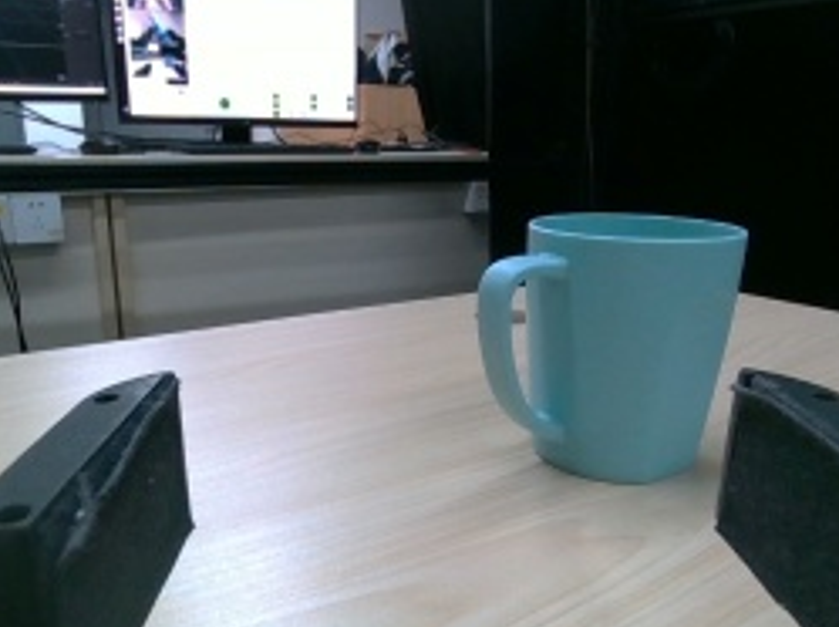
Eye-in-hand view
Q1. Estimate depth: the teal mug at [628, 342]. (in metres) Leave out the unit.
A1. 0.274

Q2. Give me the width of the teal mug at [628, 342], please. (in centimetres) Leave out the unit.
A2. 9.8

